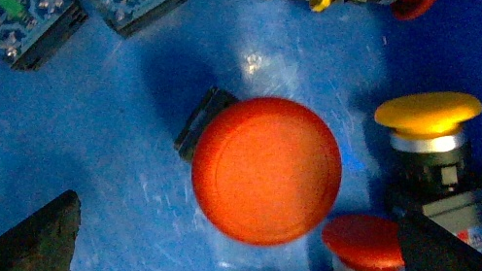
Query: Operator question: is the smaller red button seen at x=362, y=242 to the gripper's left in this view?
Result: no
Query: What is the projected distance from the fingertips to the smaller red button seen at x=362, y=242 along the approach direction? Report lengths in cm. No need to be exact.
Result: 3
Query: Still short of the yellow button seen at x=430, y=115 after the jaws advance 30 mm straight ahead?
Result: yes
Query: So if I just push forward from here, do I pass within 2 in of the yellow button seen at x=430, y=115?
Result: no
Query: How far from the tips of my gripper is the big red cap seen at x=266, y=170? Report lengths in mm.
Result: 15
